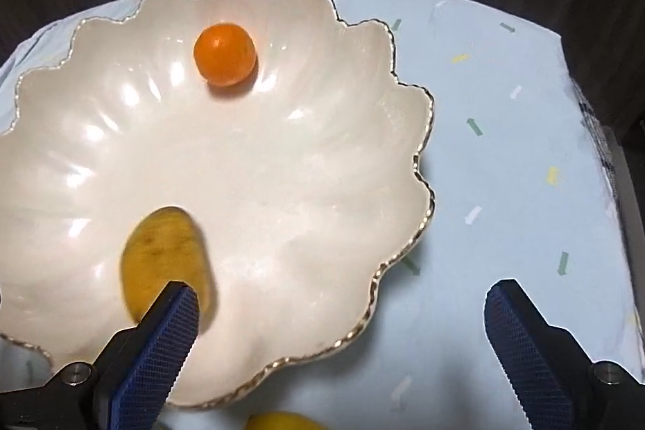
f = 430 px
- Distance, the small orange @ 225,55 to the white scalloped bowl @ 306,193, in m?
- Looks like 0.108 m.
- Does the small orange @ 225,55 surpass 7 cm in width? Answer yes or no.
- No.
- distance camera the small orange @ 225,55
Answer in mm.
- Looks like 274 mm.
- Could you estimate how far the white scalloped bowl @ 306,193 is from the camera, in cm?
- Maybe 26.3 cm.
